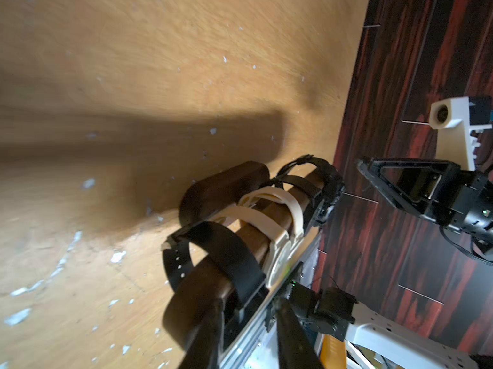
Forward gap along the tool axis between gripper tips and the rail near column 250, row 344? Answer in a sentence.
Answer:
The fingertips would draw even with the rail near column 250, row 344 after a forward move of 18.2cm.
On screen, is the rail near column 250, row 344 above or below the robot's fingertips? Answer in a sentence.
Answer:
The rail near column 250, row 344 appears below the robot's fingertips in the image.
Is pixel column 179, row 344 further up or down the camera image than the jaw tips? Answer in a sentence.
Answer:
In the camera image, pixel column 179, row 344 appears further down.
